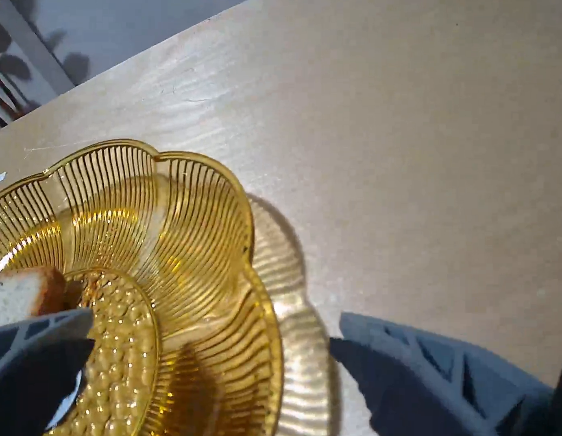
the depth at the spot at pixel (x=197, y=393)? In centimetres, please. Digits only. 12.7
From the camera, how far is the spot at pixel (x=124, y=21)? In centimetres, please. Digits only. 146.2
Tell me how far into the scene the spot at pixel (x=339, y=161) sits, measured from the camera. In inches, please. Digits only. 7.1
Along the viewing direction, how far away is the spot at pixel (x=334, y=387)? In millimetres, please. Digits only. 123
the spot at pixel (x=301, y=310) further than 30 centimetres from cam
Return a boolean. false
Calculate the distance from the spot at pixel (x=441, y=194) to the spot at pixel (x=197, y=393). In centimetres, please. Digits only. 11.3
